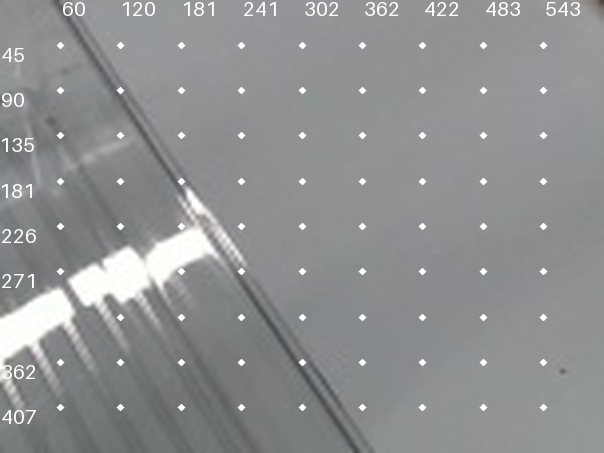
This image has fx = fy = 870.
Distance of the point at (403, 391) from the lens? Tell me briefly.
Maybe 24.3 cm.
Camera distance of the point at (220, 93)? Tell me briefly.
27.7 cm from the camera.
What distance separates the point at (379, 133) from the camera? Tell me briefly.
Depth: 27.8 cm.
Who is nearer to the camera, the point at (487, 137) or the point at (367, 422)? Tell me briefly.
Closer: the point at (367, 422)
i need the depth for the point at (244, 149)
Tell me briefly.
26.9 cm from the camera.
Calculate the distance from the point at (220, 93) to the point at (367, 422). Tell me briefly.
Straight line: 11.2 cm.
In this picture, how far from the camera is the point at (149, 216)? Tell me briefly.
The depth is 25.5 cm.
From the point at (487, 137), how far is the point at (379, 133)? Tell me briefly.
I get 3.6 cm.
